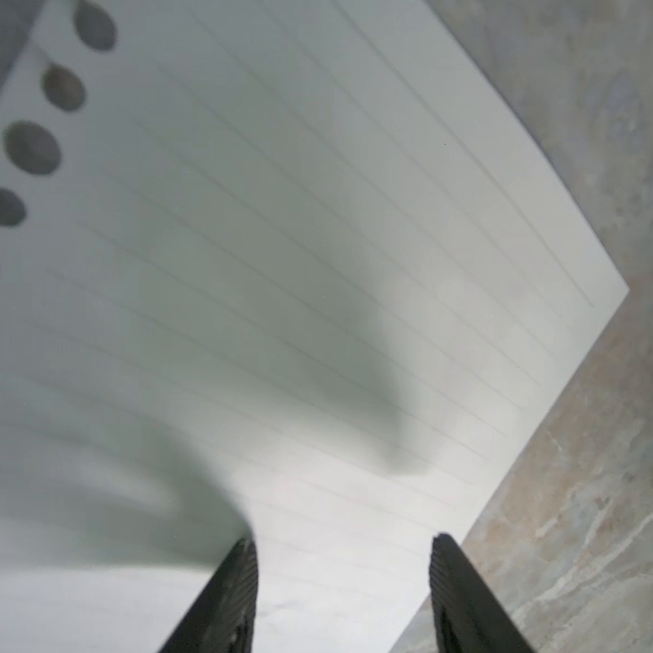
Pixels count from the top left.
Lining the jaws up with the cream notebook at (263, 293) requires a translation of 1.8 cm to the left and 5.8 cm up.
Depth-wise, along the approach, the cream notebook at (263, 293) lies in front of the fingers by 1.8 cm.
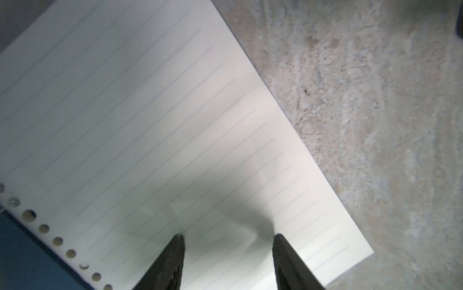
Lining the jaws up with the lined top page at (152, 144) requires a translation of 4.3 cm to the left and 4.8 cm up.
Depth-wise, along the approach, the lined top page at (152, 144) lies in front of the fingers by 1.9 cm.
